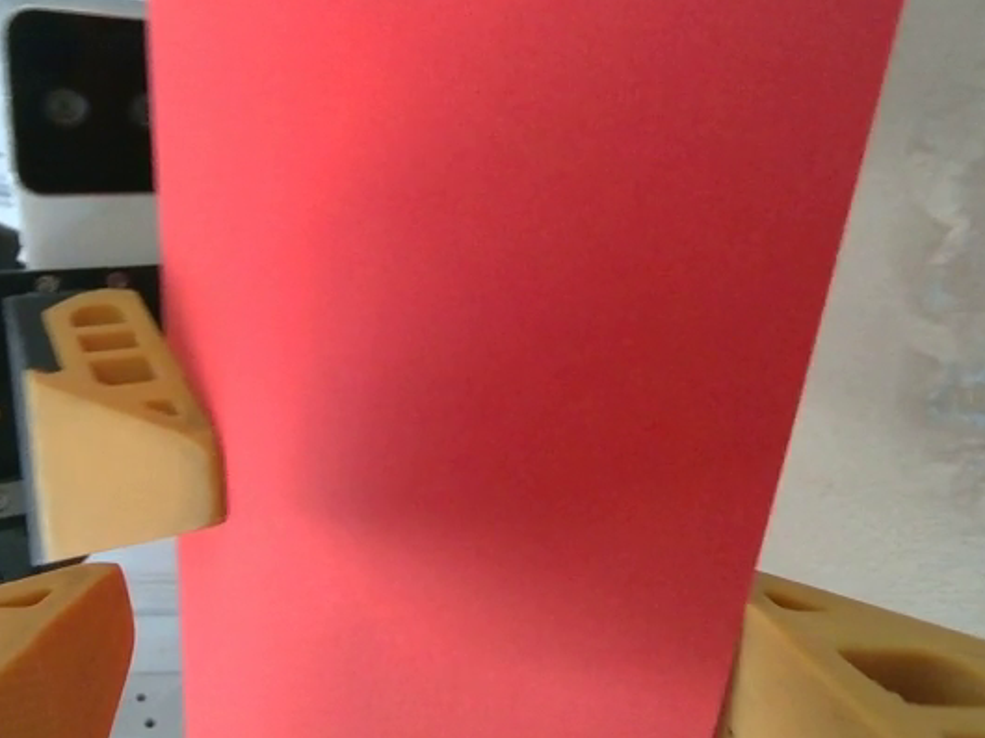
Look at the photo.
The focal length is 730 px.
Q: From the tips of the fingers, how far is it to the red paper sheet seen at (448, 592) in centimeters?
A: 0.6
